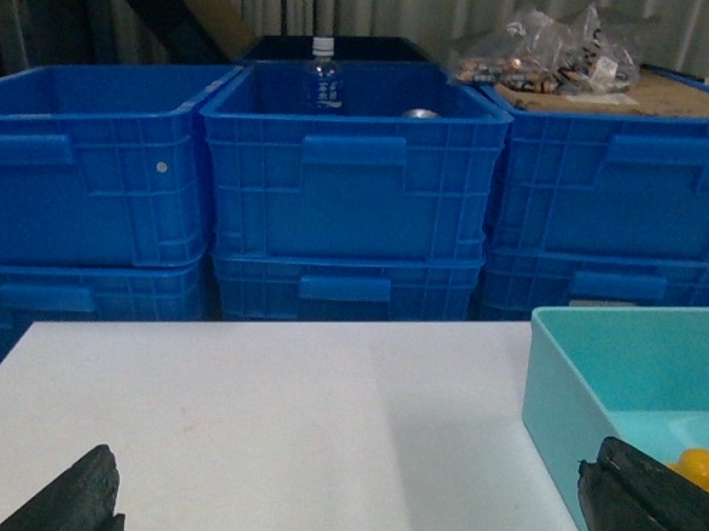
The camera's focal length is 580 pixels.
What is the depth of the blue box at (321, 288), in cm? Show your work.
True size ≈ 29.3 cm
Edges: (219, 287), (470, 291)
Size in the image = √((470 - 219)² + (291 - 287)²) = 251 px
Distance = focal length · true size / size in the image = 580 · 29.3 / 251 = 67.7 cm
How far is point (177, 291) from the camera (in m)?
0.629
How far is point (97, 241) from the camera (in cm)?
60.6
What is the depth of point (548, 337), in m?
0.415
